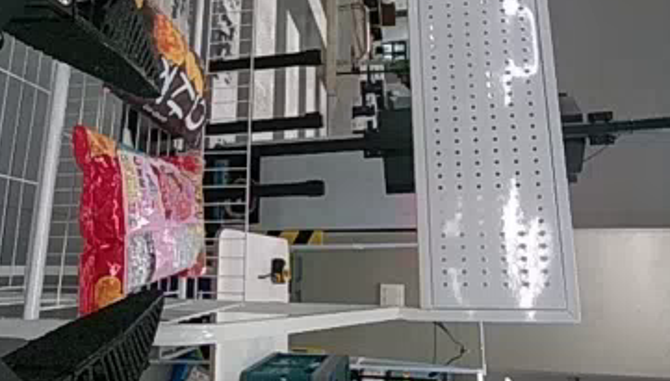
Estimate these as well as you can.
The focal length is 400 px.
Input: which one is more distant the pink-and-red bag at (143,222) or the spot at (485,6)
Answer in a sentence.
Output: The farther one is the spot at (485,6).
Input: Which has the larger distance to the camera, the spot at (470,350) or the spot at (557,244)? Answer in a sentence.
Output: That would be the spot at (470,350).
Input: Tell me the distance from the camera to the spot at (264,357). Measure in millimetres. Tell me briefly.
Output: Depth: 1228 mm.
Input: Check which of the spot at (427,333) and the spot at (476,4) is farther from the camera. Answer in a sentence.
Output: I'd go with the spot at (427,333).
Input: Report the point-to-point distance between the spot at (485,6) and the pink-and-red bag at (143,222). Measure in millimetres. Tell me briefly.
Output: Close to 579 mm.
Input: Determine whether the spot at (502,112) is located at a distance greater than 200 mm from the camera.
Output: Yes.
